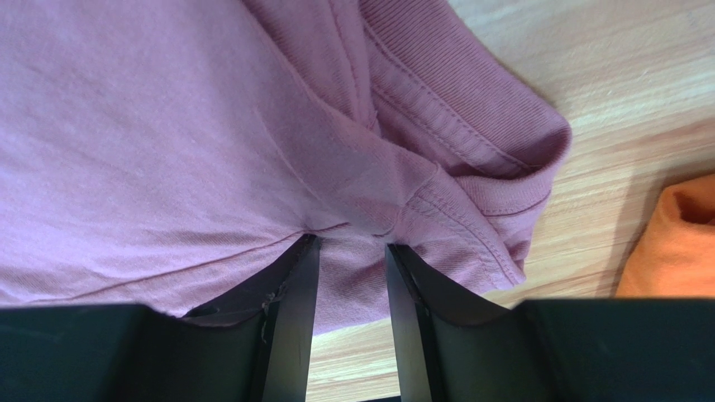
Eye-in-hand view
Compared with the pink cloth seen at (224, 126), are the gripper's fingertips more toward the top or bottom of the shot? The gripper's fingertips are nearer the bottom of the shot than the pink cloth seen at (224, 126).
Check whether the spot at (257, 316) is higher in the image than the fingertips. No.
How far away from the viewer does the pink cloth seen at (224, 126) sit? 4 inches, roughly.
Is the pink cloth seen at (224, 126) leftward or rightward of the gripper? Left, as far as I can tell.
